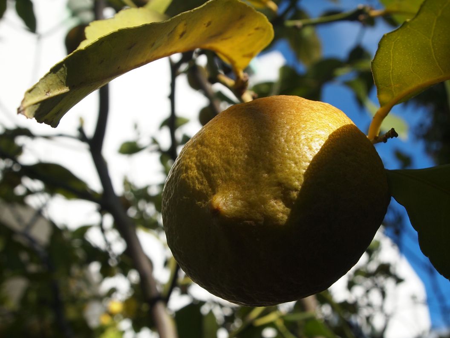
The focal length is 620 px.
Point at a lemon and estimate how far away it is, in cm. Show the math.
Pixel: (274, 200)
Edge pixels: (173, 251), (373, 149)
Size in the image = sqrt((373 - 173)**2 + (251 - 149)**2) = 225 px
Actual size ~ 6.6 cm
Depth = focal length * actual size / size in the image = 620 * 6.6 / 225 = 18.2 cm
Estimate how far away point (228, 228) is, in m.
0.173
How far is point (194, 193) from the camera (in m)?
0.183
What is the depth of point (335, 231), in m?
0.177
